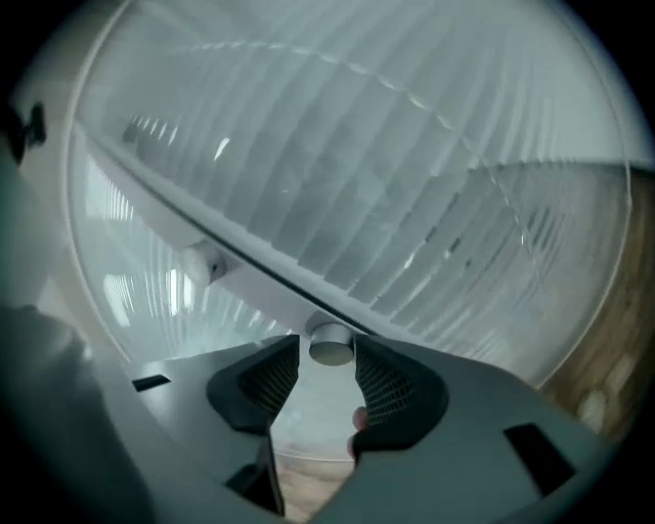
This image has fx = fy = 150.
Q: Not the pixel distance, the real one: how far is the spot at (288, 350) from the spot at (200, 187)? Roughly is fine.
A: 13 cm.
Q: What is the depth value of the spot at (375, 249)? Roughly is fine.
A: 10 cm.
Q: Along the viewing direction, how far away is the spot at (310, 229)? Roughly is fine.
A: 10 cm.
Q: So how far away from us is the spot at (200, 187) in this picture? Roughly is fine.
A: 9 cm.
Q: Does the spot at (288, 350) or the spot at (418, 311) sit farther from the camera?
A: The spot at (418, 311).
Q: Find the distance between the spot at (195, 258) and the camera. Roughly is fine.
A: 9 cm.
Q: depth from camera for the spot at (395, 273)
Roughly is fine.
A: 10 cm.
